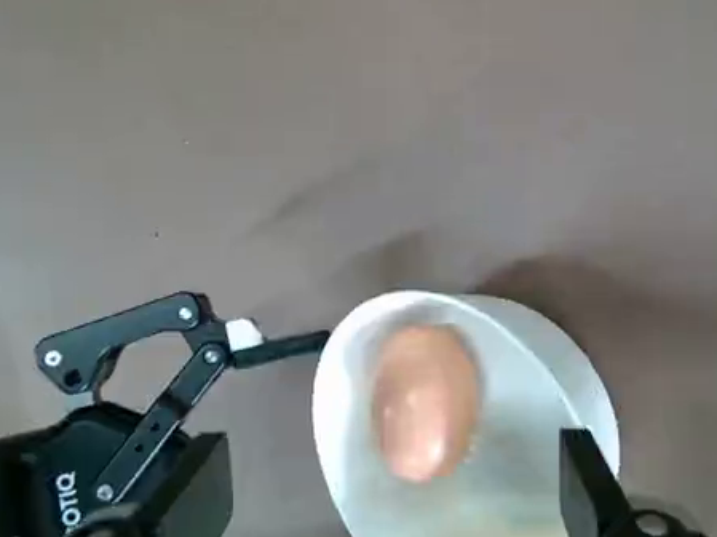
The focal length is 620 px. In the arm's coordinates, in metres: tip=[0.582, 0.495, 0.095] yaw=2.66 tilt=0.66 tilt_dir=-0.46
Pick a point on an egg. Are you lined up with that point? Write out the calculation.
Egg: pixel (425, 398)
Spot straight below the gripper: (558, 347)
Offset right in the image ≈ -0.028 m
Offset up in the image ≈ -0.011 m
Image right, in the arm's axes = (cos(yaw), sin(yaw)) = (cos(2.66), sin(2.66)) = (-0.886, 0.463)
Image up, in the arm's axes = (-sin(yaw), cos(yaw)) = (-0.463, -0.886)
Move = offset right × image right + offset up × image up = -0.028 × (-0.886, 0.463) + (-0.011) × (-0.463, -0.886) = (0.030, -0.003) m
New position = tip + move = (0.582, 0.495) + (0.030, -0.003) = (0.612, 0.492) m
Distance to move = √(0.030² + (-0.003)²) = 0.030 m
Lined up (within 0.02 m)? 0.030 ≥ 0.02, so no
